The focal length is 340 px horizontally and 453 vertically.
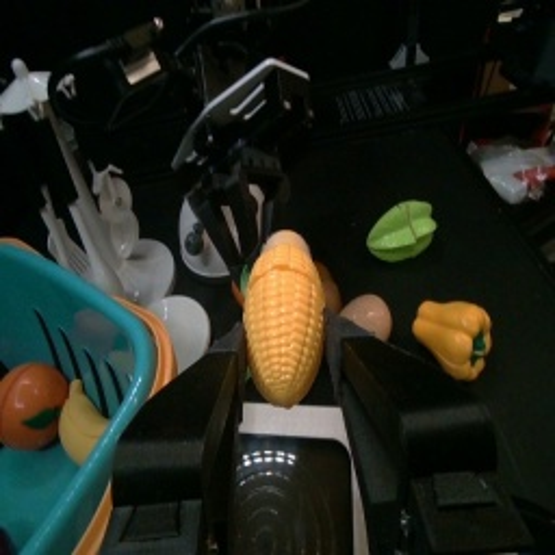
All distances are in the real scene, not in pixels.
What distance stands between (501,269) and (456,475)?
0.34 metres

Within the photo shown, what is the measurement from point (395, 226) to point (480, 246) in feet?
0.32

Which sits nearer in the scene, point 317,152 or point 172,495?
point 172,495

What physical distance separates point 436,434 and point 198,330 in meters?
0.30

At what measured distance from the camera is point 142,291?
39.6 cm

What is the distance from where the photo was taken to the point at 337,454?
0.811ft

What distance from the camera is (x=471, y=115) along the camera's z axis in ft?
1.92

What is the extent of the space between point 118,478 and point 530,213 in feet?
2.68

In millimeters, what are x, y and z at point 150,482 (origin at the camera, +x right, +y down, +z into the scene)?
(-26, 31, 69)

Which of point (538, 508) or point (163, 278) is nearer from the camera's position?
point (538, 508)

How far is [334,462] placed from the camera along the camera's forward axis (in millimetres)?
244

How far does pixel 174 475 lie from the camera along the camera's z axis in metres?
0.07

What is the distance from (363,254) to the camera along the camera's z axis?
396 millimetres

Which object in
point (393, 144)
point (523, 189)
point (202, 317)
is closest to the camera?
point (202, 317)

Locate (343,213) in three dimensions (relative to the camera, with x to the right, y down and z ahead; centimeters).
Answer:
(8.5, -6.5, 44.6)

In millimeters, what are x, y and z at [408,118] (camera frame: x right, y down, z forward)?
(216, -201, 561)

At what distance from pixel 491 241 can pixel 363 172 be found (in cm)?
18.5

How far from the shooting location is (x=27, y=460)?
0.975ft

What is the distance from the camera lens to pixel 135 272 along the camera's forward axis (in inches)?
16.21

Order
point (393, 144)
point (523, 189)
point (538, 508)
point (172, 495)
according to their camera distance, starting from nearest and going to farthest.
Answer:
point (172, 495) < point (538, 508) < point (393, 144) < point (523, 189)

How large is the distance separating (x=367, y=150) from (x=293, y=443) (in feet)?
1.27

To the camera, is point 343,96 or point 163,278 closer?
point 163,278

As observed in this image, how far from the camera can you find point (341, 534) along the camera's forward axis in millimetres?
216
